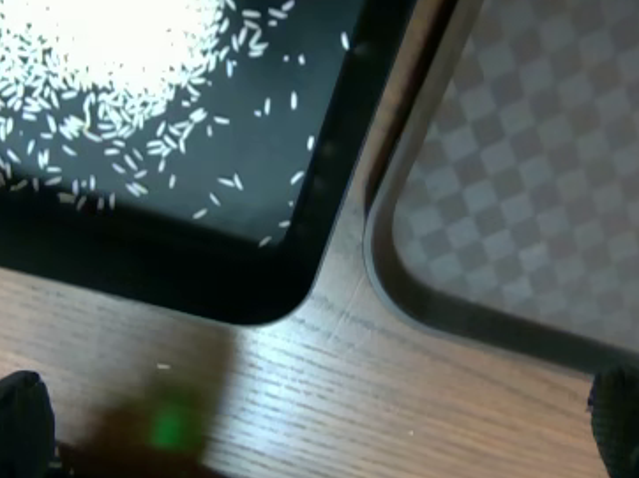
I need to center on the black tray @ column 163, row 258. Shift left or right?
left
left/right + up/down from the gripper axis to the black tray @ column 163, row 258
6.3 centimeters left and 5.3 centimeters down
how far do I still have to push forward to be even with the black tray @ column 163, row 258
12.8 centimeters
